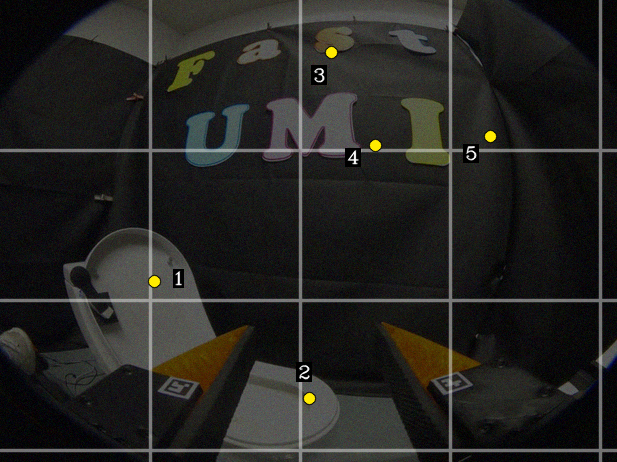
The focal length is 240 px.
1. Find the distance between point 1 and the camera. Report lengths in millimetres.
494
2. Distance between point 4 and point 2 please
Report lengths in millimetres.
824
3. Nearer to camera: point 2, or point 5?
point 2
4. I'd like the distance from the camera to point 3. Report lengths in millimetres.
806
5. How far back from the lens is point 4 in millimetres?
734
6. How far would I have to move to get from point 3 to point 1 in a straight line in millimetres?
1237
